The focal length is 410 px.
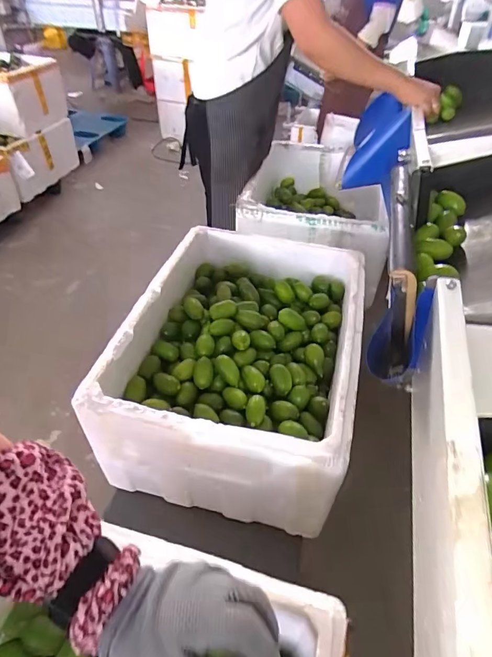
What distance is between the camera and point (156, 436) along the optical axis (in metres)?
0.647

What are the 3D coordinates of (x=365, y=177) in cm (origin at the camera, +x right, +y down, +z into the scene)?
(31.4, -39.5, 107.9)

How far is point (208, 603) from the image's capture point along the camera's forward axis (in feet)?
1.027

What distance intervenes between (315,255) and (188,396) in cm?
45.1

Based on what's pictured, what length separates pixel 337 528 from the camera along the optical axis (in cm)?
110.0

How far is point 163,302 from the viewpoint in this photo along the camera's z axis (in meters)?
1.083

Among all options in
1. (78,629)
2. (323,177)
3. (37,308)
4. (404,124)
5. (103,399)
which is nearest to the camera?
(78,629)

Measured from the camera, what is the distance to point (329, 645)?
43.2cm

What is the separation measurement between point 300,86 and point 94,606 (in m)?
2.546

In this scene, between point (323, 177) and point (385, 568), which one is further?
point (323, 177)

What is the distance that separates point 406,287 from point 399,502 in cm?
78.2

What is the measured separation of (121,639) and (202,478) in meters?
0.402

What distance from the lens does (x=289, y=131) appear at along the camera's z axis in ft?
7.817

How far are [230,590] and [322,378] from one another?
58.3cm

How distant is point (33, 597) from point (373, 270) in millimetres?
1056

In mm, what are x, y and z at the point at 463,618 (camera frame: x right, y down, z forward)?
(124, 165, 235)

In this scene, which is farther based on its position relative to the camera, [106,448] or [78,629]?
[106,448]

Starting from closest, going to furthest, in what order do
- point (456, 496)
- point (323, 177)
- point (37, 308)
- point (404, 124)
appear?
point (456, 496) → point (404, 124) → point (323, 177) → point (37, 308)

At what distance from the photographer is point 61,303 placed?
6.654ft

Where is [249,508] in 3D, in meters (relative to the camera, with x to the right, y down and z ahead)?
(0.006, 0.332, 0.758)

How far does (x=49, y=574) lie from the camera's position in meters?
0.315

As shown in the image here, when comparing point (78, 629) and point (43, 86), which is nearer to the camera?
point (78, 629)

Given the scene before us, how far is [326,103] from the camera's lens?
2.140m
